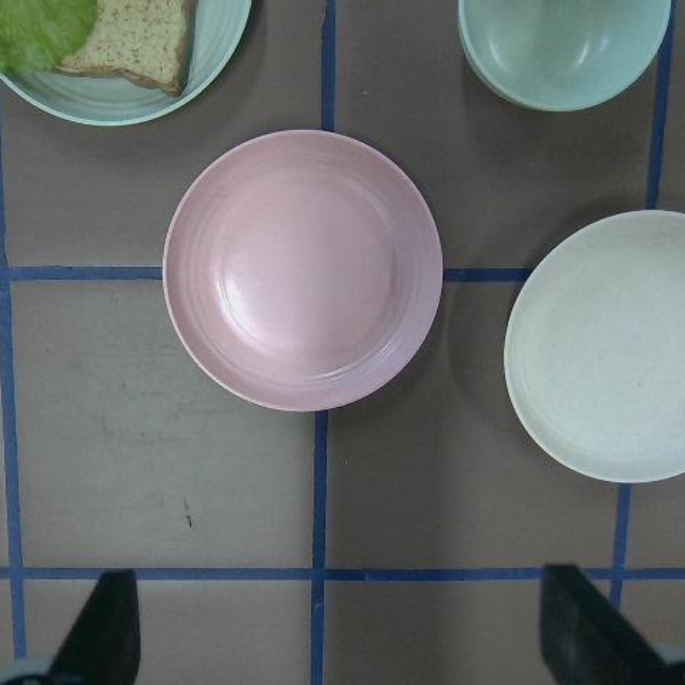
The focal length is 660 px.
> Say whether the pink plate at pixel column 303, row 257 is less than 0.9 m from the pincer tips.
yep
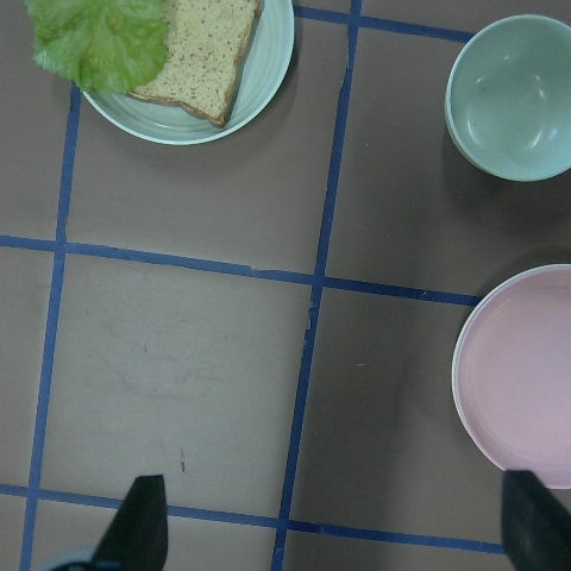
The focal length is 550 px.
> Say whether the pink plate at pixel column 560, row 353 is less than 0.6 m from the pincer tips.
yep
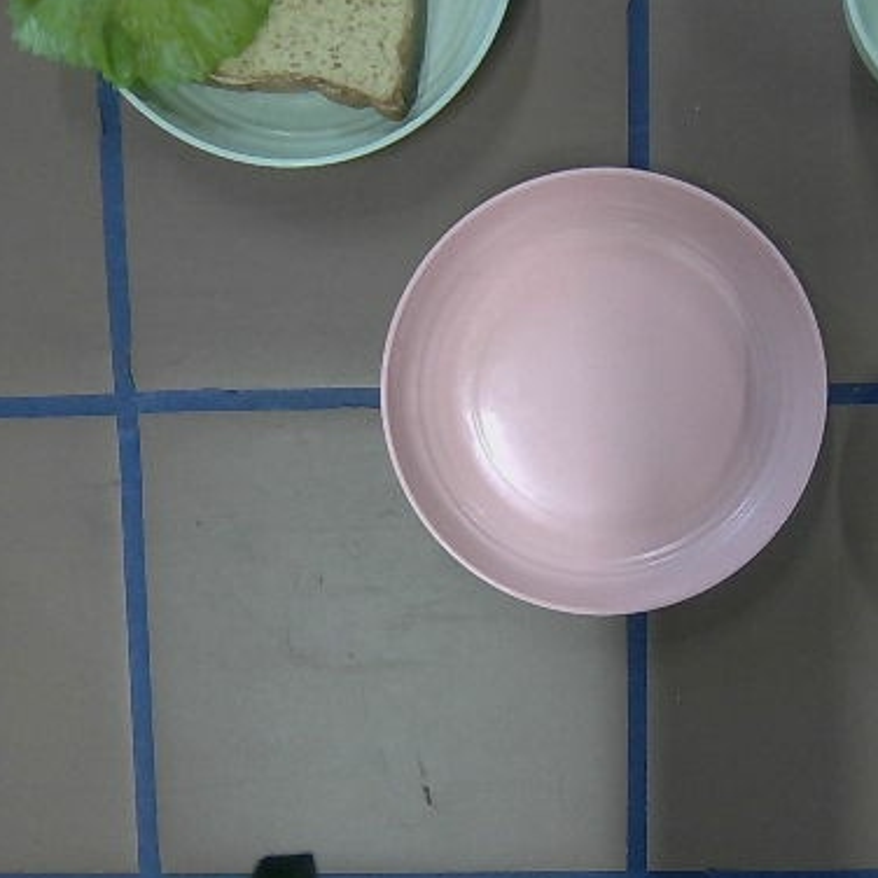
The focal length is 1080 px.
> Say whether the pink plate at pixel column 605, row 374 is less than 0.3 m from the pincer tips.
nope
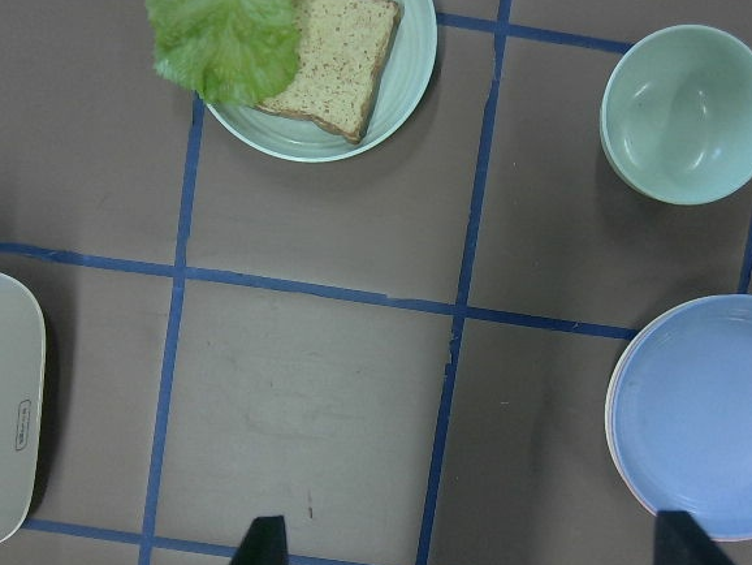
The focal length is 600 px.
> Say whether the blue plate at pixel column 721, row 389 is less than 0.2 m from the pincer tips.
nope
